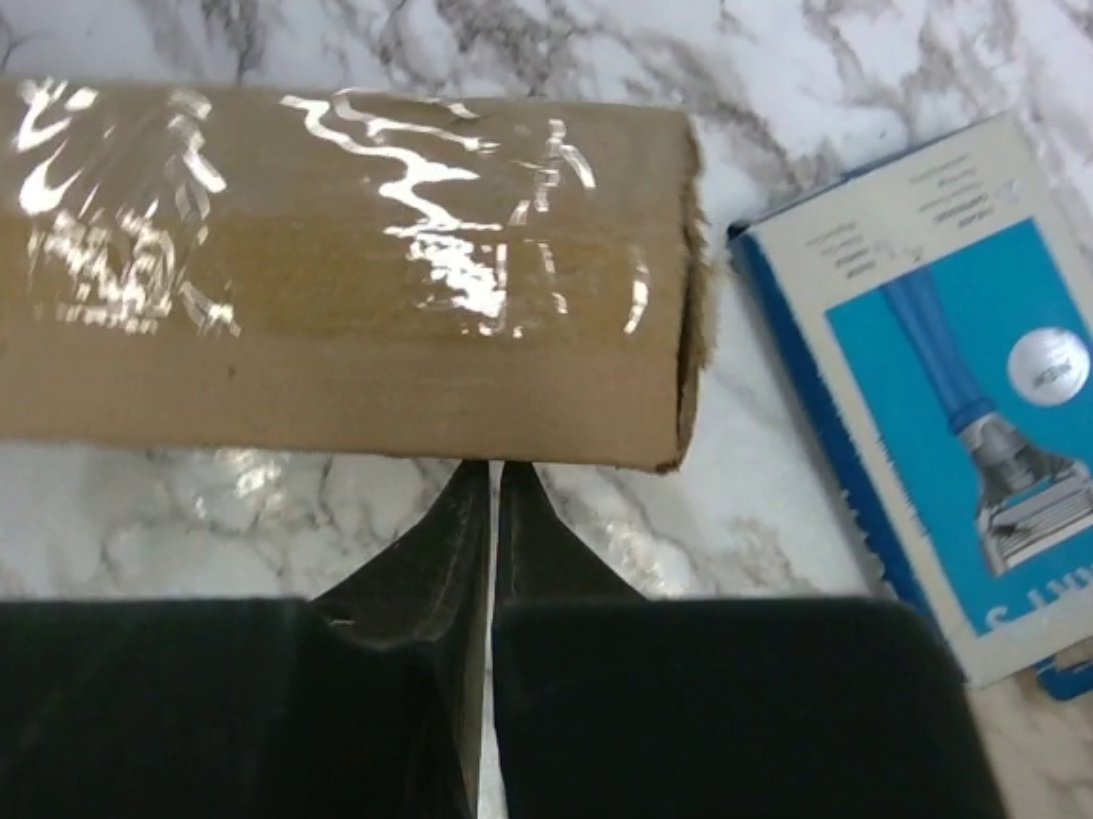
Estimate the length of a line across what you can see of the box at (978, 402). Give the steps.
Real span ≈ 18.9 cm
Edges: (870, 168), (1086, 636)
Span in the image = √((1086 - 870)² + (636 - 168)²) = 515 px
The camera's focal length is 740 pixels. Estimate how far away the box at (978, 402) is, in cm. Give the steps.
Depth = focal length × real span / span in the image = 740 × 18.9 / 515 = 27.2 cm
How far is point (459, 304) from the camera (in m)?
0.137
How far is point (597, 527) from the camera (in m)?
0.300
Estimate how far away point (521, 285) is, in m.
0.137
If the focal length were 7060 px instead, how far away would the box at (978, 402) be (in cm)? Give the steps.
Depth = focal length × real span / span in the image = 7060 × 18.9 / 515 = 259.1 cm
